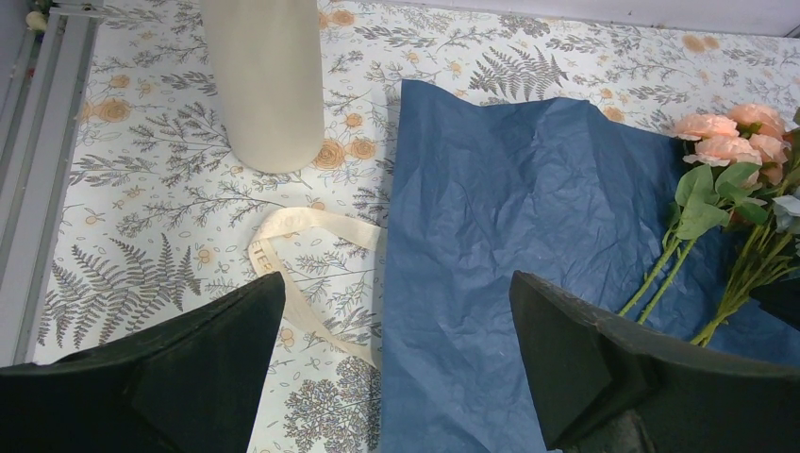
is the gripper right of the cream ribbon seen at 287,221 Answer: Yes.
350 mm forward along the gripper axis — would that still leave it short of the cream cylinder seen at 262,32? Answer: No.
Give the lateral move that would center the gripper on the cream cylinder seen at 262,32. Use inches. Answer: Left 3.6 in.
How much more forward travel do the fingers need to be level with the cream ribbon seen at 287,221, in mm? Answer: 171 mm.
